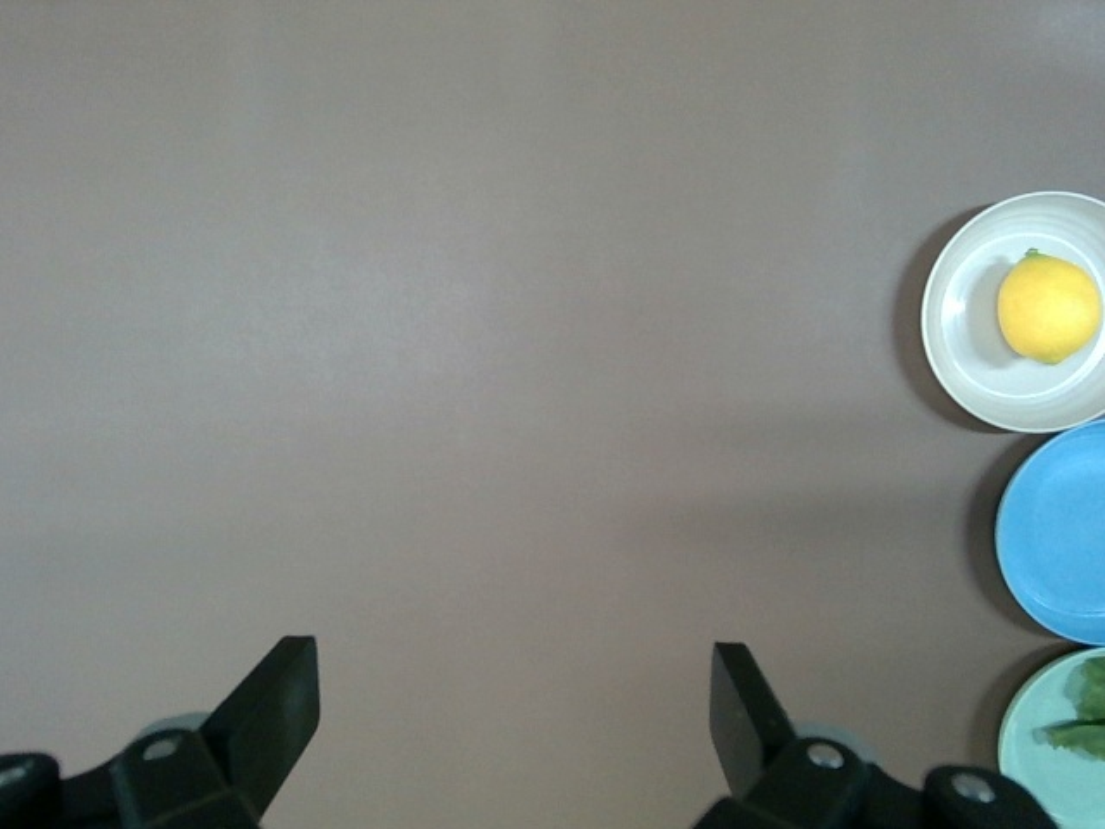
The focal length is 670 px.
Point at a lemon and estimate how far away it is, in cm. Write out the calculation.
Location: (1048, 310)
Edge pixels: (1032, 358), (1064, 261)
Size in the image = sqrt((1064 - 1032)**2 + (358 - 261)**2) = 102 px
Physical size ~ 7.6 cm
Depth = focal length * physical size / size in the image = 670 * 7.6 / 102 = 49.9 cm
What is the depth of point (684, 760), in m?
0.616
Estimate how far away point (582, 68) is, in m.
0.567
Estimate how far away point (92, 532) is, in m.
0.614
